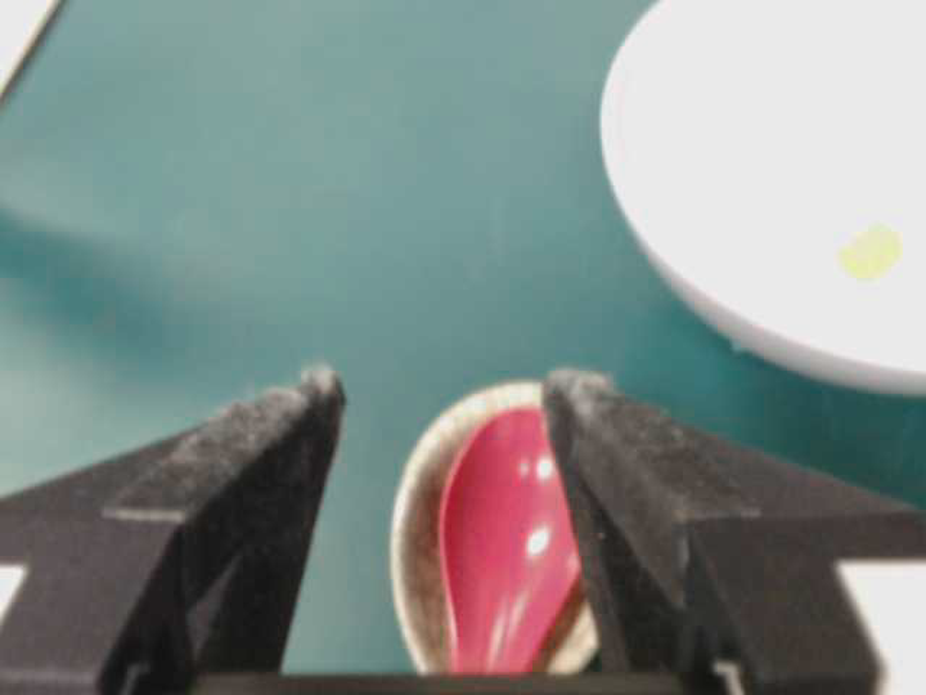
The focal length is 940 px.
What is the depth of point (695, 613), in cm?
9.3
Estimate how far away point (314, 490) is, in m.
0.142
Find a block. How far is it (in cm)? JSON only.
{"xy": [871, 249], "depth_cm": 25.9}
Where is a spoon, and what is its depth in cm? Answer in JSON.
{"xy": [507, 536], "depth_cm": 22.9}
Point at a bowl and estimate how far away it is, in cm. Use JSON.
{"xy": [753, 161], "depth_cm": 28.7}
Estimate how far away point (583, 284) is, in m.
0.288
